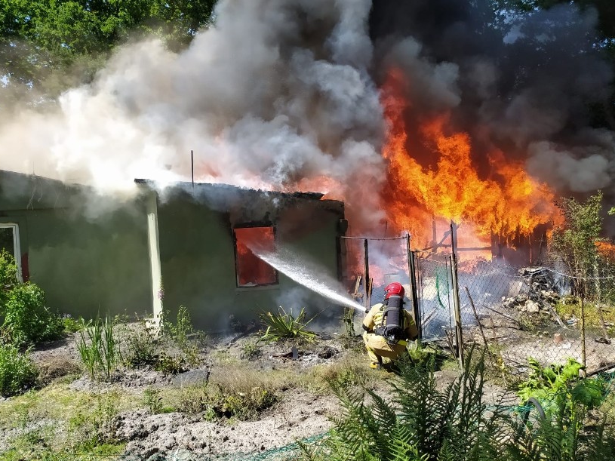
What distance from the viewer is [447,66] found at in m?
16.4

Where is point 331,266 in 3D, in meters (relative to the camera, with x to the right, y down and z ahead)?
(0.60, 0.89, 10.71)

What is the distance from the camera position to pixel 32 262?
10196 millimetres

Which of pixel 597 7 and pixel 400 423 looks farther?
pixel 597 7

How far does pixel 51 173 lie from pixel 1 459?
504 inches

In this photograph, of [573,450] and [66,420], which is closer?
[573,450]

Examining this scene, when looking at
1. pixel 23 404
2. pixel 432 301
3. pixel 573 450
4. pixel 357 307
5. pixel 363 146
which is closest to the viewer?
pixel 573 450

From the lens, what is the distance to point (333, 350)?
25.8 ft

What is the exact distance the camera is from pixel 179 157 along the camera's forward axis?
46.9 feet

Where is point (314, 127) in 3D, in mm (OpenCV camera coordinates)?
(235, -3581, 15071)

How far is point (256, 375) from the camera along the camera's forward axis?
651cm

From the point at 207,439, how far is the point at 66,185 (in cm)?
837

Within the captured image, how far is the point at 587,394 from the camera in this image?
4051 mm

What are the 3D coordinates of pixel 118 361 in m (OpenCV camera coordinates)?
(-3.17, 2.19, 7.22)

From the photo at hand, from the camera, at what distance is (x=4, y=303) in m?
8.05

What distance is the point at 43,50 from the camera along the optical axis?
21520 millimetres

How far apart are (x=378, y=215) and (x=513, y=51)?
10.3 metres

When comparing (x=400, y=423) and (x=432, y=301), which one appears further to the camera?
(x=432, y=301)

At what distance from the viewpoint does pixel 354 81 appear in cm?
1434

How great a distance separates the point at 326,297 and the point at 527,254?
8.68 meters

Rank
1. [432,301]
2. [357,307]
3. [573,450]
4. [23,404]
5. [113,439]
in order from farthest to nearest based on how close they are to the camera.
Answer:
1. [432,301]
2. [357,307]
3. [23,404]
4. [113,439]
5. [573,450]

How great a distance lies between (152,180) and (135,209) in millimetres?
2727

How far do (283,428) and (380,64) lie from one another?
14.5 meters
